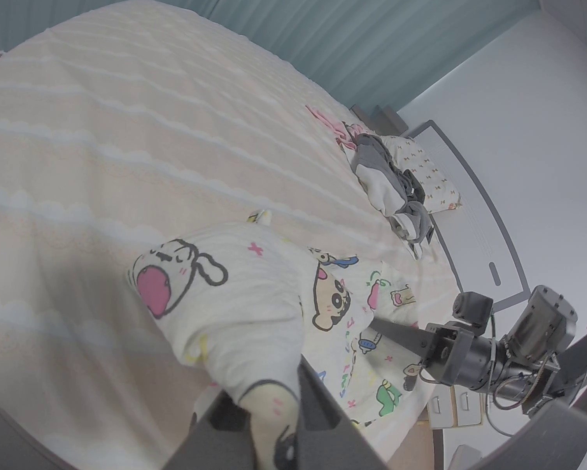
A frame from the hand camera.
Input: Which object lies further away from the lens, the surface at 437,138 or the surface at 251,75?
1. the surface at 251,75
2. the surface at 437,138
Output: 2
Input: Which object lies further away from the lens, the surface at 433,315 or the surface at 335,194?
1. the surface at 433,315
2. the surface at 335,194
Output: 1
Input: Which object lies further away from the lens, the surface at 366,298 or the surface at 108,375?
1. the surface at 366,298
2. the surface at 108,375
Output: 1
Input: Estimate the real-world distance between the surface at 433,315 and the surface at 251,75.
1. 1538 mm
2. 825 mm
Output: 2
Input: Where along the depth axis is the surface at 132,325, counting from the camera?
1. 40 mm
2. 62 mm
3. 26 mm
4. 96 mm
Output: 4
Input: Distance from the surface at 437,138 to the surface at 108,375?
1. 921 mm
2. 4426 mm
3. 2019 mm
4. 420 mm
Output: 3
